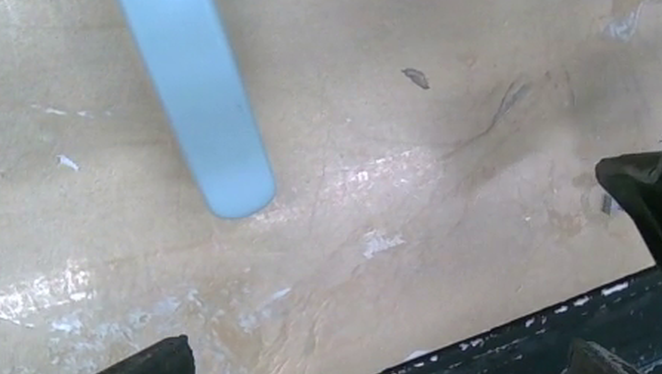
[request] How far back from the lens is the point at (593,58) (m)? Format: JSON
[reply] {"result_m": 0.308}
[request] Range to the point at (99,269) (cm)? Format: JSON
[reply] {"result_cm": 27.4}
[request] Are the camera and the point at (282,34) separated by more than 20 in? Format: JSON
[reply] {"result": false}
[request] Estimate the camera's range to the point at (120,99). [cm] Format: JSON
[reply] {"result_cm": 26.0}
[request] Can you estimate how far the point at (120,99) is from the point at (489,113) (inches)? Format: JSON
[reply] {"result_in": 6.3}
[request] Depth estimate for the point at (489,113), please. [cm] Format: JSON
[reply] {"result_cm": 30.1}
